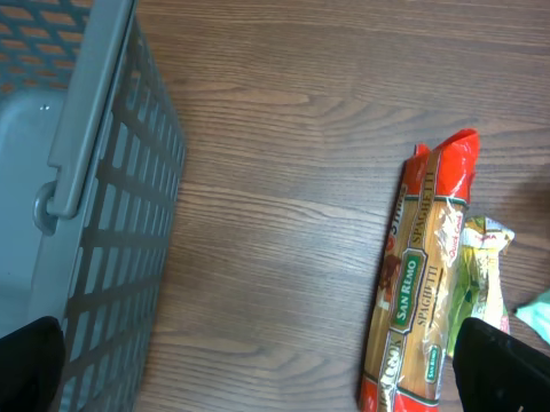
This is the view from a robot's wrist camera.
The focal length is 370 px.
Q1. I'd like the distance from the camera to the spot at 102,276. Give it in cm.
A1. Roughly 21.3 centimeters.

Q2. Out of the spot at 143,124 and the spot at 70,239, which is closer in?
A2. The spot at 70,239.

Q3. Depth to the spot at 275,291, please. Give it in cm.
A3. Roughly 40.4 centimeters.

